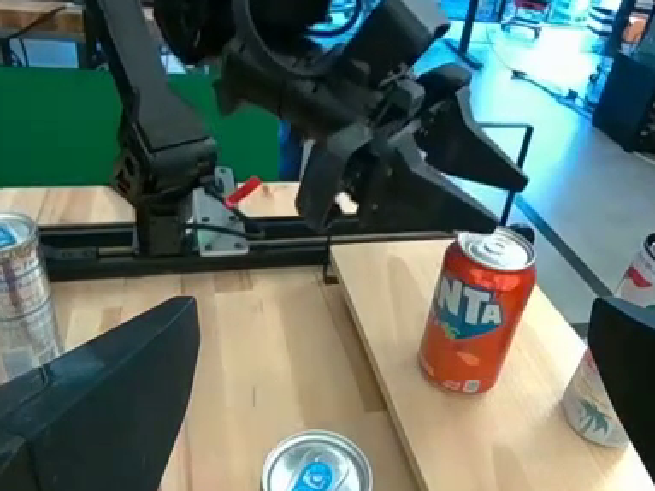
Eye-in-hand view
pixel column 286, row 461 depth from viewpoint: 270 millimetres.
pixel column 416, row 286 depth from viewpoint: 537 millimetres.
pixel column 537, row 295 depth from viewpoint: 543 millimetres.
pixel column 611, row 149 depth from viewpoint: 3231 millimetres.
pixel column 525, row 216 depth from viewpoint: 2462 millimetres.
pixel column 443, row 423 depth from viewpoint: 405 millimetres.
